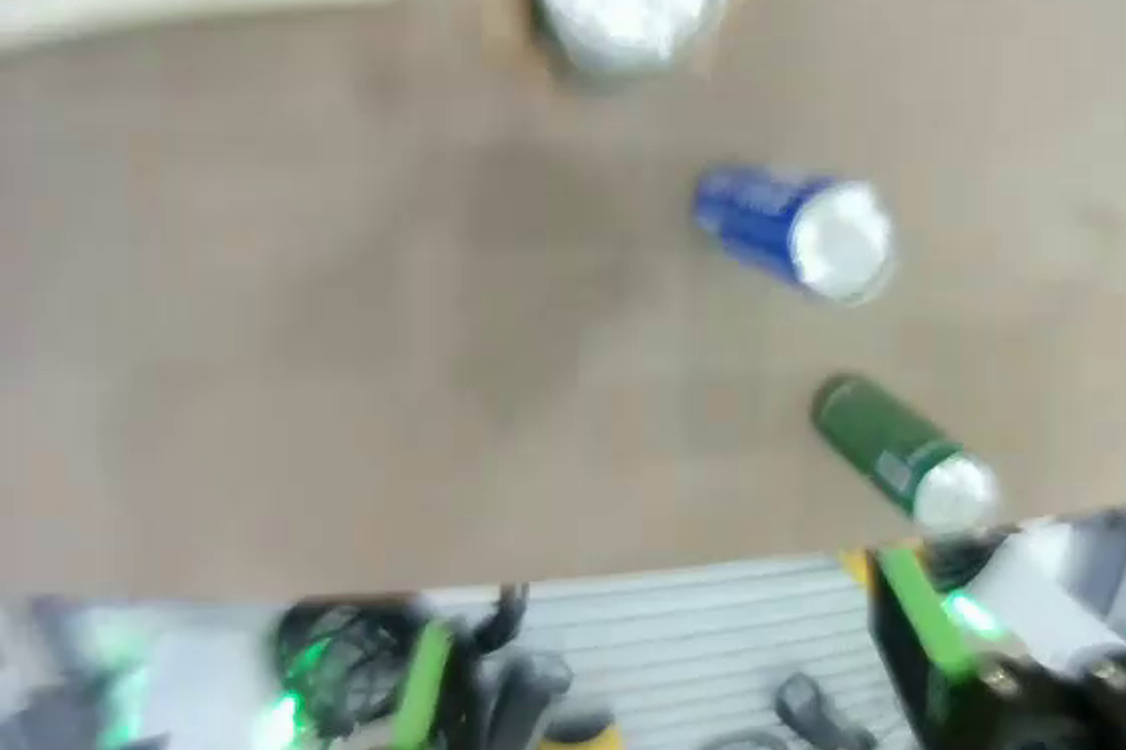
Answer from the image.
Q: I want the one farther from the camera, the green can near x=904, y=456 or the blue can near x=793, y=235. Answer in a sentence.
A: Depth comparison of the green can near x=904, y=456 and the blue can near x=793, y=235: the farther is the green can.
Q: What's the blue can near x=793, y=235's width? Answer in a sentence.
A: A grasp on the blue can near x=793, y=235 requires a jaw opening of about 4.5 centimetres.
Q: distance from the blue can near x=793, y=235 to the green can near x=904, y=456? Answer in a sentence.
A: The green can near x=904, y=456 lies at a distance from the blue can near x=793, y=235 of about 15.8 centimetres.
